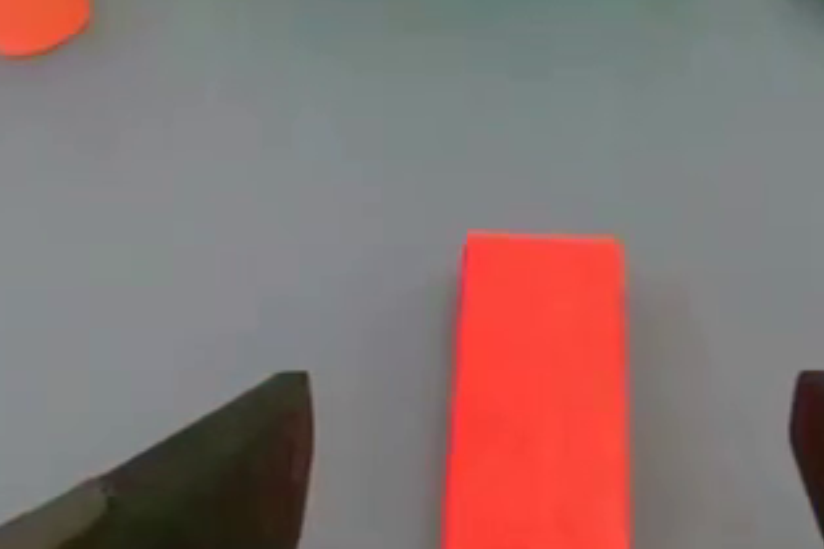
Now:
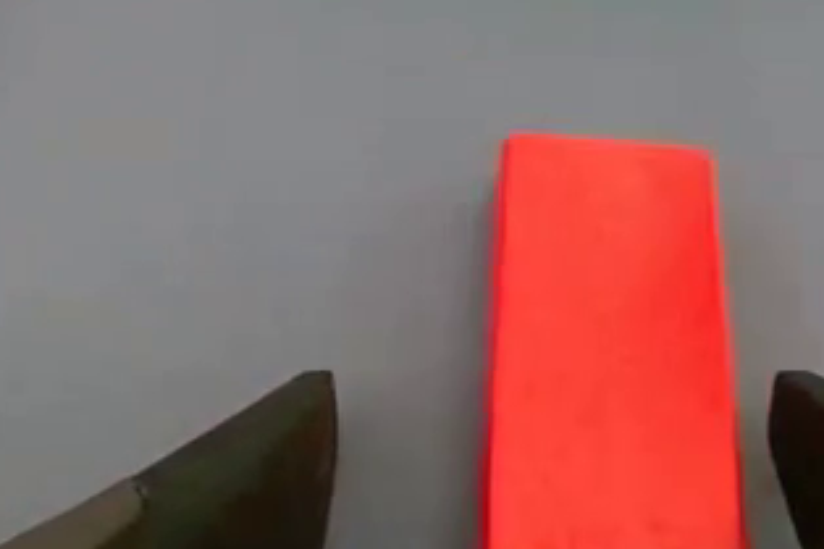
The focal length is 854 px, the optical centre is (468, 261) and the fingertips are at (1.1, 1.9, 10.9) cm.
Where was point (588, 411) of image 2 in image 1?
[522, 438]
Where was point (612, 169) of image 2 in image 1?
[544, 258]
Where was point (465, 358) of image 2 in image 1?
[440, 404]
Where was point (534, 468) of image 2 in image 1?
[481, 484]
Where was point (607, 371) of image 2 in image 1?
[536, 411]
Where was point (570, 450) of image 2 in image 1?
[509, 467]
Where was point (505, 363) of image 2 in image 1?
[460, 406]
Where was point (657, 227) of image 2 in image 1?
[578, 300]
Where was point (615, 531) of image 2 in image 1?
[539, 527]
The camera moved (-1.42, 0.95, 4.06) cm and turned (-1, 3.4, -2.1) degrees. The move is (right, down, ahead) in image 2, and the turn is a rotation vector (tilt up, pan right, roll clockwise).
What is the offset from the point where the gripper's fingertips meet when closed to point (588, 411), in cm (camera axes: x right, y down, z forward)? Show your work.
In image 1: (522, 438)
Lens distortion: small
With the camera's turn undone = (522, 438) rotated by (1, -3.4, 2.1) degrees = (465, 423)
Shift in x = 465 − 588 = -123 px
Pixels from centre = 465 − 468 = -3 px
Depth = (focal length × move right − pixels from centre × move ahead) ÷ shift = (854 × (-1.42) − (-3) × 4.06) ÷ (-123) = (-1212.68 − (-12.18)) ÷ (-123) = -1200.5 ÷ (-123) = 9.8 cm
Right of the camera = (x − centre x) × depth ÷ focal length = (588 − 468) × 9.8 ÷ 854 = 1.4 cm
Down from the camera = (y − centre y) × depth ÷ focal length = (411 − 261) × 9.8 ÷ 854 = 1.7 cm
Offset = (right, down, depth) − fingertips = (1.4, 1.7, 9.8) − (1.1, 1.9, 10.9) = (0.3, -0.2, -1.1) cm
Between the fingers? yes
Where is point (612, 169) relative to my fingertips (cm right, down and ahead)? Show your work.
In image 1: (544, 258)
Lens distortion: small
With the camera's turn undone = (544, 258) rotated by (1, -3.4, 2.1) degrees = (493, 245)
Shift in x = 493 − 612 = -119 px
Pixels from centre = 493 − 468 = 25 px
Depth = (focal length × move right − pixels from centre × move ahead) ÷ shift = (854 × (-1.42) − 25 × 4.06) ÷ (-119) = (-1212.68 − 101.5) ÷ (-119) = -1314.18 ÷ (-119) = 11.0 cm
Right of the camera = (x − centre x) × depth ÷ focal length = (612 − 468) × 11.0 ÷ 854 = 1.9 cm
Down from the camera = (y − centre y) × depth ÷ focal length = (169 − 261) × 11.0 ÷ 854 = -1.2 cm
Offset = (right, down, depth) − fingertips = (1.9, -1.2, 11.0) − (1.1, 1.9, 10.9) = (0.8, -3.1, 0.1) cm
Between the fingers? no
